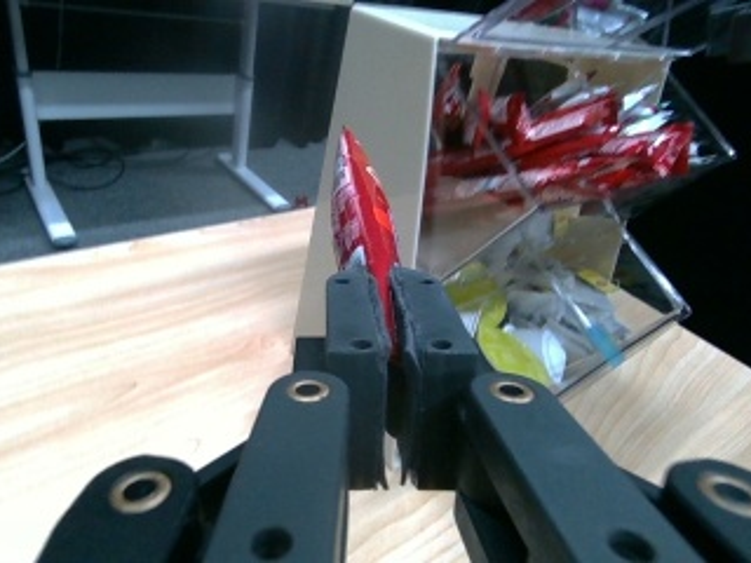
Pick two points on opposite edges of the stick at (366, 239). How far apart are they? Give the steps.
Physical size ≈ 1.8 cm
Endpoints: (333, 246), (395, 234)
Apparent size = √((395 - 333)² + (246 - 234)²) = 63 px
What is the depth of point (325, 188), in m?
0.324
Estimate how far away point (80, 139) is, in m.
2.070
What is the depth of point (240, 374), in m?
0.381
